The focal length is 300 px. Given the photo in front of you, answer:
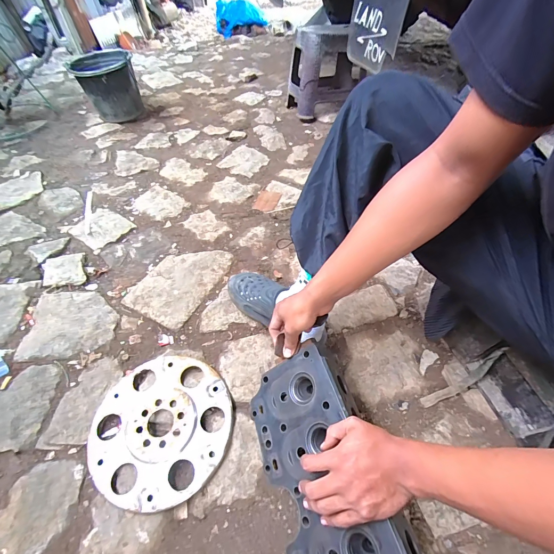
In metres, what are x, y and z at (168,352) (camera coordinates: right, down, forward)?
(-0.246, 0.171, 0.688)

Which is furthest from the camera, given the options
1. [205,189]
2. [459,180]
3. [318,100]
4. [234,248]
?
[318,100]

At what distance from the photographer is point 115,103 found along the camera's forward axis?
4.129 feet

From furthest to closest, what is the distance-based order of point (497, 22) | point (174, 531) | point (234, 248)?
point (234, 248)
point (174, 531)
point (497, 22)

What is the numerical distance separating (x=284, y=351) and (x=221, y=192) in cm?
72.3

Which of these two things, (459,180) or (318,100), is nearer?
(459,180)

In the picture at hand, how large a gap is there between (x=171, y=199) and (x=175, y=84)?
3.257 ft

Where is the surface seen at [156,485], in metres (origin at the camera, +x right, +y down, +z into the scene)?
(-0.209, 0.361, 0.525)

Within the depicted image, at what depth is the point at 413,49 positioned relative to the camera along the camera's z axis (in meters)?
1.97

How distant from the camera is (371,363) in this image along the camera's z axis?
26.72 inches

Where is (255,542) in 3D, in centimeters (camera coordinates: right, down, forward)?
(-3.4, 43.4, 49.6)

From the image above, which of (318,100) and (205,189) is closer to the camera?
(205,189)

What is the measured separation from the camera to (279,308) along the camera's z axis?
52.2 cm

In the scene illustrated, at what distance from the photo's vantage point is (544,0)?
207 mm

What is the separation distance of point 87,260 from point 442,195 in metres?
0.89

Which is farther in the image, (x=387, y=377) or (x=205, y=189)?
(x=205, y=189)

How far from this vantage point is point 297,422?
49.1cm

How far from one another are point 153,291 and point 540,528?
76.6 centimetres

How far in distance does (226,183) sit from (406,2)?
72.8 centimetres

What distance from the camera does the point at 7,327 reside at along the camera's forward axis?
2.312 feet

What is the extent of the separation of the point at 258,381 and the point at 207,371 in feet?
0.36

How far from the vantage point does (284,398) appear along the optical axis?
52.1 cm

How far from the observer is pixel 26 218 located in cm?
93.8
